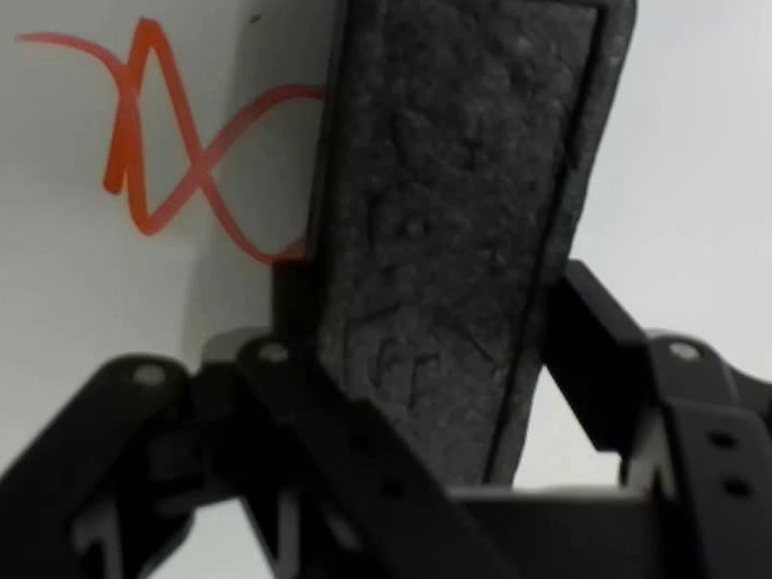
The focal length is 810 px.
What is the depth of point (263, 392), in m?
0.113
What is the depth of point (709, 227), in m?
0.209
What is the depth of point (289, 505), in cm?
10.4
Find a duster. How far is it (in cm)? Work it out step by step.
Position in the image: (464, 151)
Edge pixels: (312, 188), (575, 231)
Size in pixels = √((575 − 312)² + (231 − 188)²) = 266 px
Real size ≈ 5.2 cm
Distance from the camera = focal length × real size / size in pixels = 810 × 5.2 / 266 = 15.8 cm
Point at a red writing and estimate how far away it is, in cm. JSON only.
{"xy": [202, 169], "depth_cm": 20.3}
